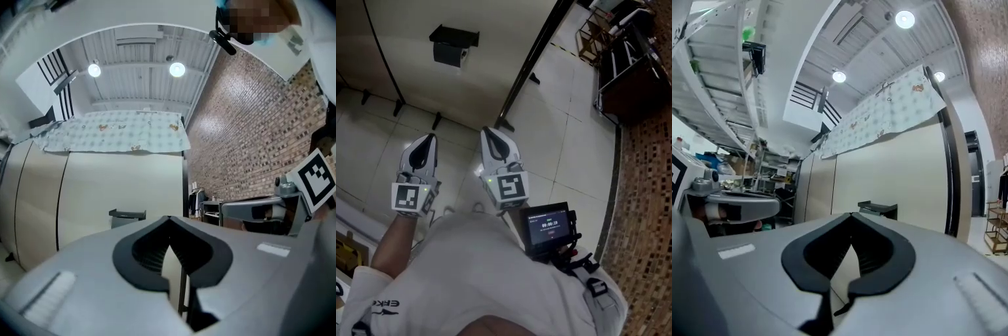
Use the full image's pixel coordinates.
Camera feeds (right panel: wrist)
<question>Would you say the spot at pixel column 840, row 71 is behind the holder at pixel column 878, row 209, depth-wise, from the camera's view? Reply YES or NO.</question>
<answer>YES</answer>
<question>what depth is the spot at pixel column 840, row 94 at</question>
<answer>507.9 centimetres</answer>
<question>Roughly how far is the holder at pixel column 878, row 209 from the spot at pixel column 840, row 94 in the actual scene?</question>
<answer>615.8 centimetres</answer>
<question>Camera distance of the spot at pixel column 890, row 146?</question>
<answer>55.5 centimetres</answer>
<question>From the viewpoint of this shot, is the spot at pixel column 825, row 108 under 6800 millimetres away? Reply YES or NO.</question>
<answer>YES</answer>
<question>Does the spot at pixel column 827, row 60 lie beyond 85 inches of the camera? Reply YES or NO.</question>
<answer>YES</answer>
